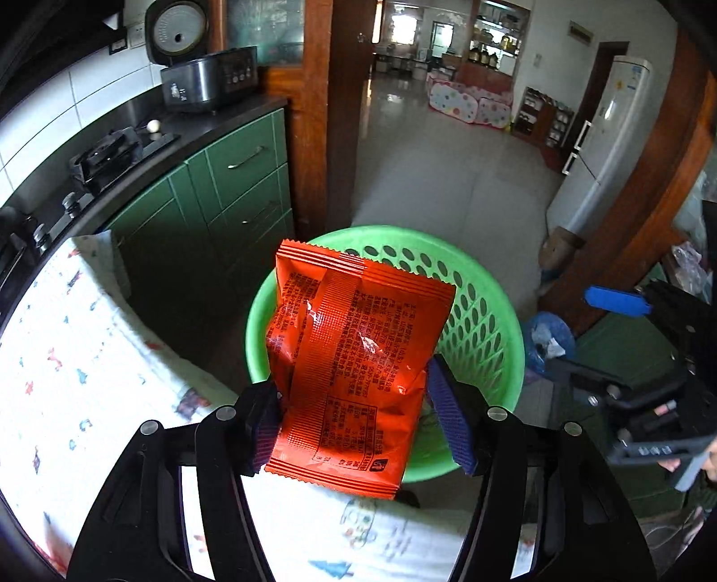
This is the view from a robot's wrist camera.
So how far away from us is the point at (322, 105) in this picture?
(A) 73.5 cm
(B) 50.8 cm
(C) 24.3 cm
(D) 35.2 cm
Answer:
A
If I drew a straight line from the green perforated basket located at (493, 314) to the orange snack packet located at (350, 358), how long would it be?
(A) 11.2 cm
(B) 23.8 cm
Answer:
B
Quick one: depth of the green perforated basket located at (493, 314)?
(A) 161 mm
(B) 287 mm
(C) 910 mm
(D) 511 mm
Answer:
B
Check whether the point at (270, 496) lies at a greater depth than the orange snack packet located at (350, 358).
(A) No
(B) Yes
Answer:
B
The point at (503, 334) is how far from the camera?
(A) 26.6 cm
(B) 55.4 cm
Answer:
A
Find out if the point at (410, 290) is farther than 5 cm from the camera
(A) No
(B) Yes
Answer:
B
